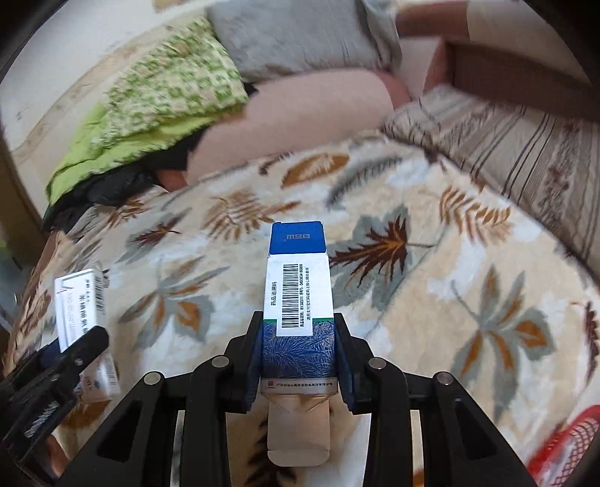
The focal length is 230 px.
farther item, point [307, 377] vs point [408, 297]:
point [408, 297]
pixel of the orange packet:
not in the image
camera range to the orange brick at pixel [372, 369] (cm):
orange brick not found
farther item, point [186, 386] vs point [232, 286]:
point [232, 286]
